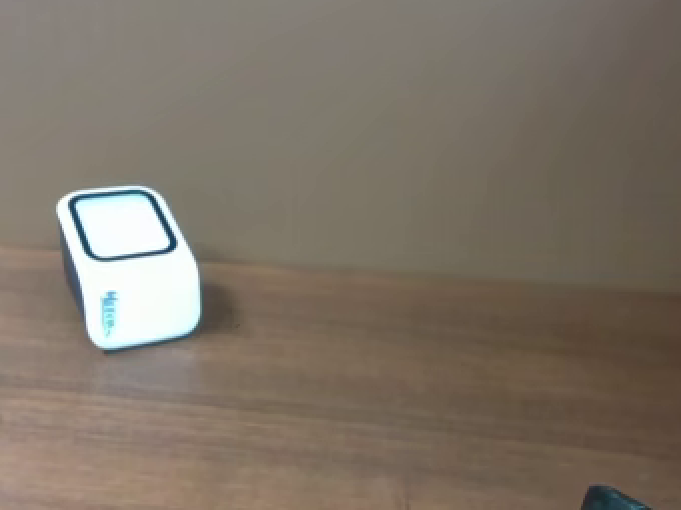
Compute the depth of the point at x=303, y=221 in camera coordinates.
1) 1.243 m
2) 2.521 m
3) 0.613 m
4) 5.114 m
3
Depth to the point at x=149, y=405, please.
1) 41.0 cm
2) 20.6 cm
1
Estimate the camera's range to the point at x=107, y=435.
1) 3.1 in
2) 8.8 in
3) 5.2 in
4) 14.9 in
4
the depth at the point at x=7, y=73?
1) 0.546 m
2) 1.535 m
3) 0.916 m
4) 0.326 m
1
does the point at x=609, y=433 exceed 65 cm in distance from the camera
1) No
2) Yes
1
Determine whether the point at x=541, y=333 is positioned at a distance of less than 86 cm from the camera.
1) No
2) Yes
2
